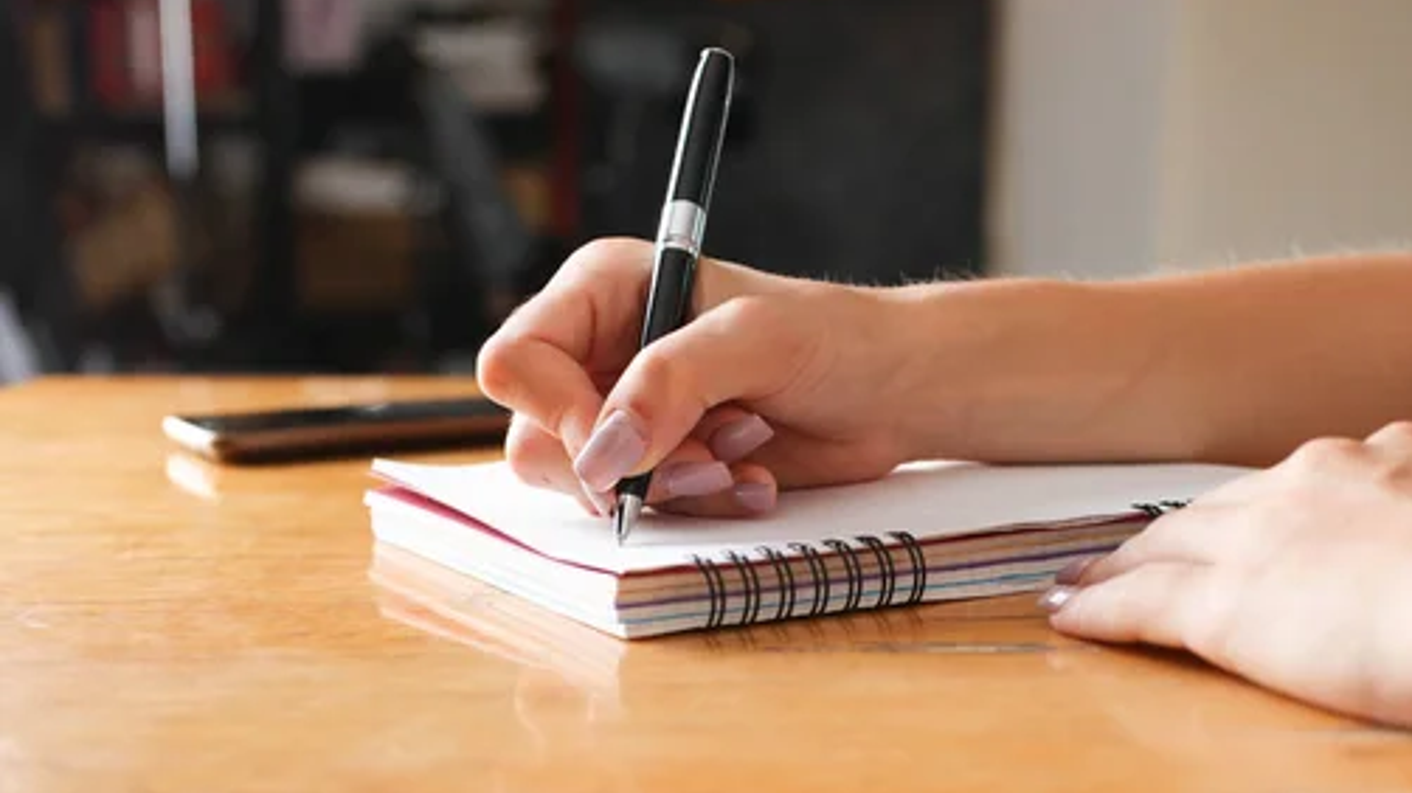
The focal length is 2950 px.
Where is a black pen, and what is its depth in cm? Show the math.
Position in the image: (679, 234)
Edge pixels: (617, 538), (718, 49)
Size in pixels = sqrt((718 - 617)^2 + (538 - 49)^2) = 499 px
Actual size: about 13.6 cm
Distance = focal length * actual size / size in pixels = 2950 * 13.6 / 499 = 80.4 cm
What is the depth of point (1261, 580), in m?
0.652
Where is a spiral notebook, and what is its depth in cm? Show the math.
Position in the image: (788, 544)
Edge pixels: (375, 535), (1227, 476)
Size in pixels = sqrt((1227 - 375)^2 + (535 - 476)^2) = 854 px
Actual size: about 21.1 cm
Distance = focal length * actual size / size in pixels = 2950 * 21.1 / 854 = 72.9 cm
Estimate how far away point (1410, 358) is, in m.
0.880
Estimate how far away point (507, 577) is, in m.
0.725
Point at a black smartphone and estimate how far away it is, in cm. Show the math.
Position in the image: (338, 428)
Edge pixels: (167, 437), (507, 420)
Size in pixels = sqrt((507 - 167)^2 + (437 - 420)^2) = 340 px
Actual size: about 11.0 cm
Distance = focal length * actual size / size in pixels = 2950 * 11.0 / 340 = 95.4 cm
